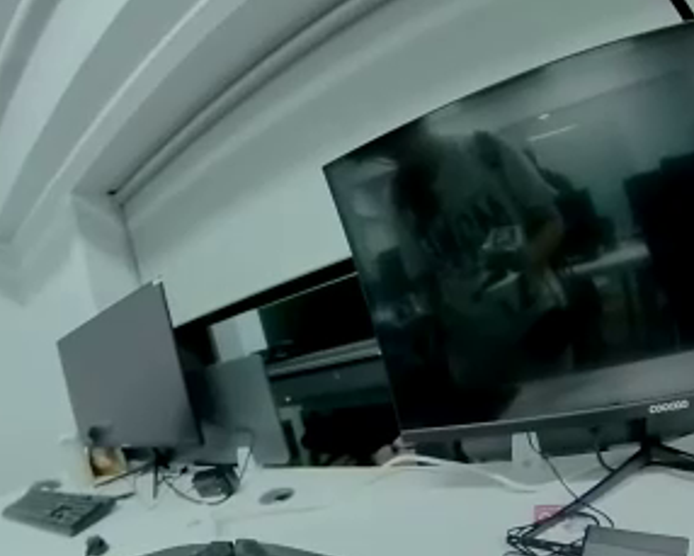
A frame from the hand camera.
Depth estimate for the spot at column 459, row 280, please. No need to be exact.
about 41 centimetres
